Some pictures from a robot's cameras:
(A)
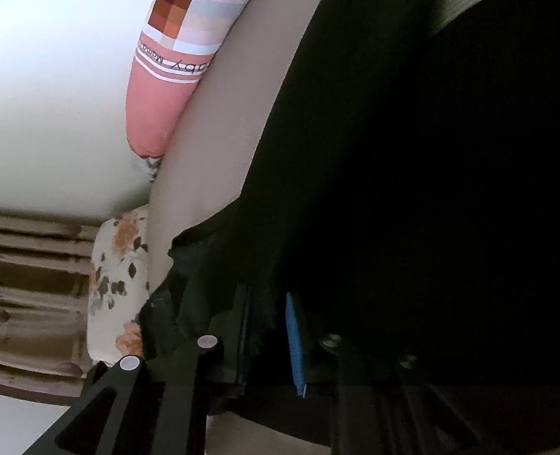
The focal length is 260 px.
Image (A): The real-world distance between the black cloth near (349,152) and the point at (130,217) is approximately 931 millimetres.
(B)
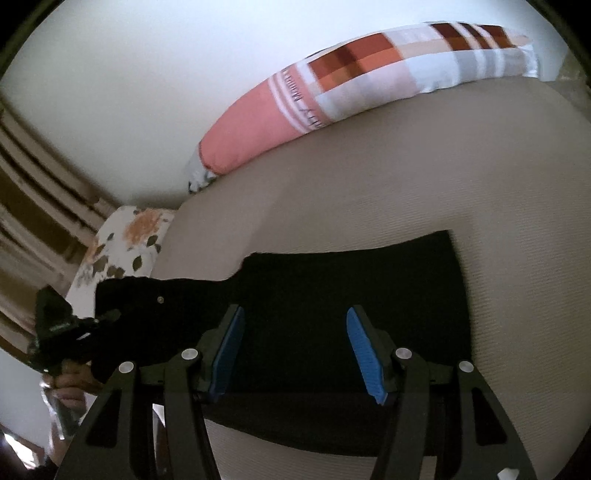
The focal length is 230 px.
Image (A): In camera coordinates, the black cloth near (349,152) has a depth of 120 millimetres.
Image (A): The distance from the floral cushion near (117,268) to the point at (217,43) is 773 millimetres.
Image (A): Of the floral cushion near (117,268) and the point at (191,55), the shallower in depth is the point at (191,55).
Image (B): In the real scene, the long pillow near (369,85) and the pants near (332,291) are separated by 369 millimetres, point to point.
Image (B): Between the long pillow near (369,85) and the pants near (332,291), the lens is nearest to the pants.
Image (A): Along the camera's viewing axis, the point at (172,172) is 521 millimetres out.
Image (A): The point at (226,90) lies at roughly 306 millimetres from the camera.
